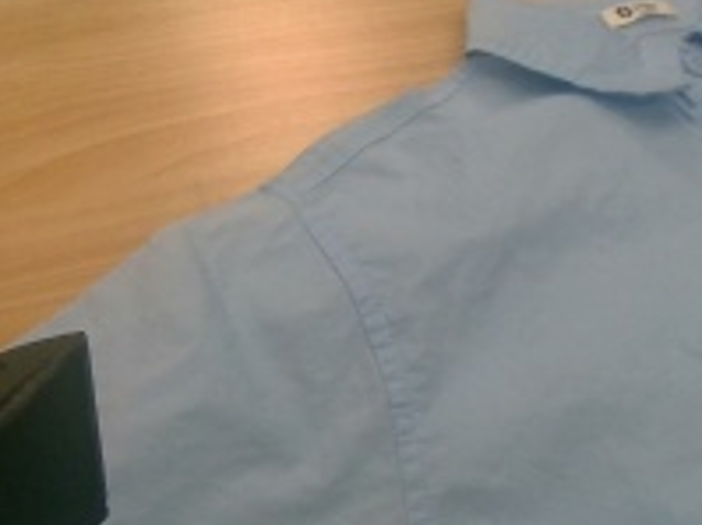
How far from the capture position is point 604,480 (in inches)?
7.39

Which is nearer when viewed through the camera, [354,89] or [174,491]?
[174,491]

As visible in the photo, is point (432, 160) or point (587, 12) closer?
point (432, 160)

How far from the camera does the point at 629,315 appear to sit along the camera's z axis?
0.721ft

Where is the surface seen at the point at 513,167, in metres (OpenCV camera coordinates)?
(0.056, -0.032, 0.261)

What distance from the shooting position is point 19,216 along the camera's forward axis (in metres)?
0.246

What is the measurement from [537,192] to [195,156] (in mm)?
115

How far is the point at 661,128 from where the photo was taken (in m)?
0.274

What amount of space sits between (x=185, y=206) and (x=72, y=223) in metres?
0.034

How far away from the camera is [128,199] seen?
0.826 feet

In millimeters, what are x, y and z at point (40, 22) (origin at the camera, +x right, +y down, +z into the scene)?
(-119, -92, 311)

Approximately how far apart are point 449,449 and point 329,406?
34mm

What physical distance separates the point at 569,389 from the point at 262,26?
0.191 meters

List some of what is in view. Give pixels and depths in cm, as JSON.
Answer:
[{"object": "collar", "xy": [573, 40], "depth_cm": 29.4}]

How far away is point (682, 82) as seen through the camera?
28.1cm

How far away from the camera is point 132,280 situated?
22.9 cm

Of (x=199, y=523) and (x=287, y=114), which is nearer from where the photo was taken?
(x=199, y=523)

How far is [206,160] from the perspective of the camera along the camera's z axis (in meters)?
0.263
